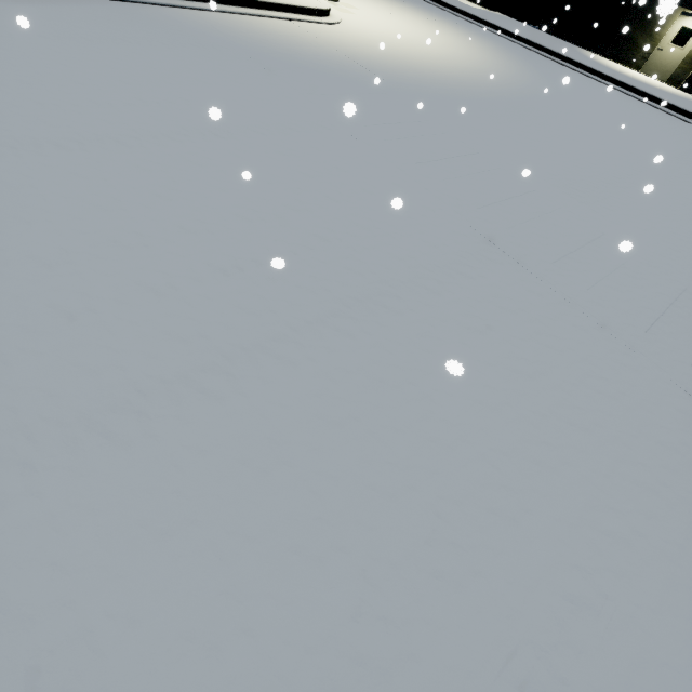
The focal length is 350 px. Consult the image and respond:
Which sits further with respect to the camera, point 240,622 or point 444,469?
point 444,469

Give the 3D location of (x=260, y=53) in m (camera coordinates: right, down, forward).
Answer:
(-1.93, -6.56, 7.76)

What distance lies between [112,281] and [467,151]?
6611 millimetres

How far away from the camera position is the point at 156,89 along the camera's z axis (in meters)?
5.55

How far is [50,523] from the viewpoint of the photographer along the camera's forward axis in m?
1.93

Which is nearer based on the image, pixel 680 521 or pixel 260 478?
pixel 260 478

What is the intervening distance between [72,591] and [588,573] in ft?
10.3

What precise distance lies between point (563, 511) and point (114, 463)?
3.17 metres

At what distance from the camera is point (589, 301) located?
14.6ft

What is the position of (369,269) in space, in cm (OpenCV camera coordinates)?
(26, -85, 388)

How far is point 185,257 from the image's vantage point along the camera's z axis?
11.1 ft

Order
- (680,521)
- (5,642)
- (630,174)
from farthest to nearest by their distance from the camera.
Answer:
1. (630,174)
2. (680,521)
3. (5,642)

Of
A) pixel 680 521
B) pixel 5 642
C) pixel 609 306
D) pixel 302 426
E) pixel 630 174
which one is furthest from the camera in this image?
pixel 630 174

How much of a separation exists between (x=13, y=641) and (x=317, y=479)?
1.63 m

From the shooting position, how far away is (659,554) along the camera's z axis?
2.56 metres

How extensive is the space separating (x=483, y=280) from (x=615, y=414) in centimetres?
194

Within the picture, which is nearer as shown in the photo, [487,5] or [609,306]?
[609,306]

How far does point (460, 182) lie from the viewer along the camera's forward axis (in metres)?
5.84

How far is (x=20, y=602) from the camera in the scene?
1.72m

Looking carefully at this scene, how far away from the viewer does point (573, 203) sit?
6.29 metres

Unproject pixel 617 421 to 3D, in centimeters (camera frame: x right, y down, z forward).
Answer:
(258, 71, 329)

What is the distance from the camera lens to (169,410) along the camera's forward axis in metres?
2.45

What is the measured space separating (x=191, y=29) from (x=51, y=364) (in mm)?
9079
